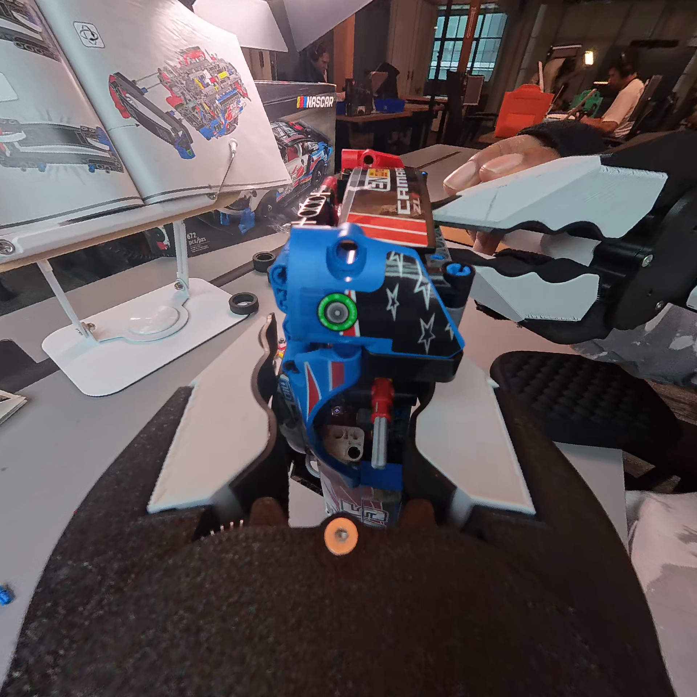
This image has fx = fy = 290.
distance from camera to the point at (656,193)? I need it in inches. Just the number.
4.6

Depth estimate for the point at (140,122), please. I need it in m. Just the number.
0.283

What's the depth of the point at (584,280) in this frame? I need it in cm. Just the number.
13.2

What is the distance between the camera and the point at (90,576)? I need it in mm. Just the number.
50

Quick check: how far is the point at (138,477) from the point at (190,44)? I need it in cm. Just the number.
48.5

